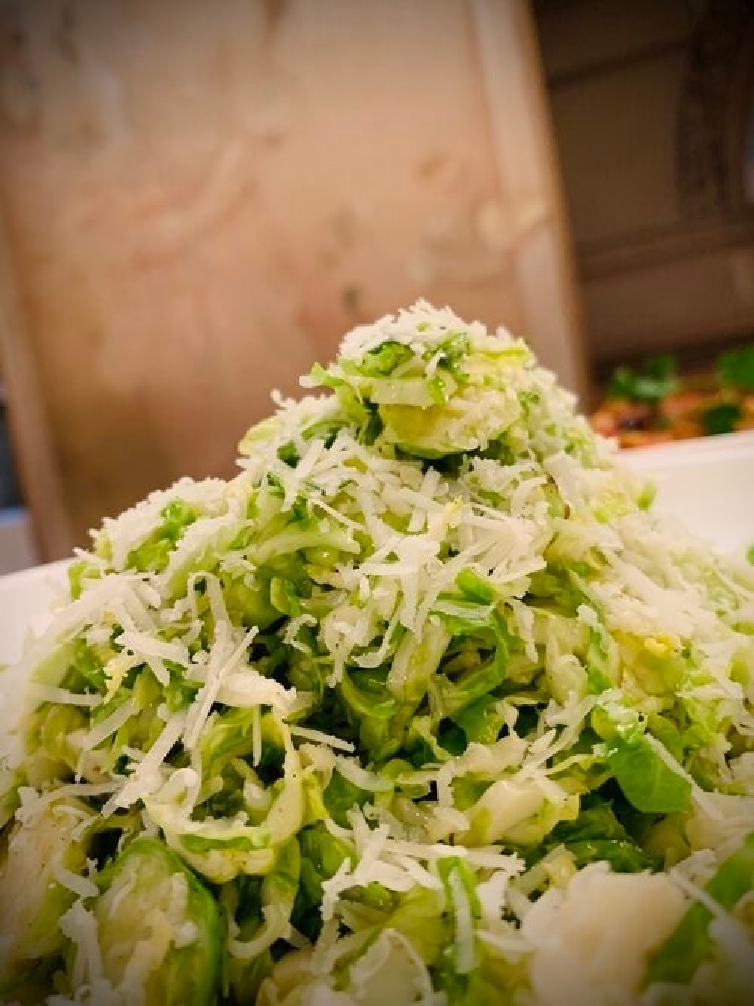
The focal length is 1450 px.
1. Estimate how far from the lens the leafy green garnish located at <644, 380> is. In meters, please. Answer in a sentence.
The estimated depth of the leafy green garnish located at <644, 380> from the camera is 0.673 m.
